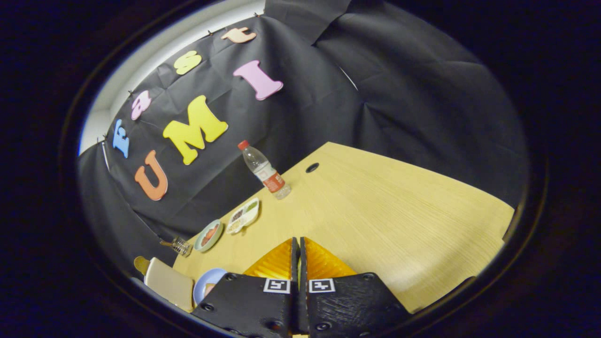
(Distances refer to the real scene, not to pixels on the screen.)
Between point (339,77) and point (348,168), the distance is 64.0 centimeters.
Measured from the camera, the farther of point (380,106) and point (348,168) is point (380,106).
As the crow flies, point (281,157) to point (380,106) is 60.6 centimeters.
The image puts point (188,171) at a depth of 68.7 centimeters.
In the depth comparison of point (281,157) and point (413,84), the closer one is point (413,84).
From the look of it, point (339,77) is 66.9 centimeters from the camera.
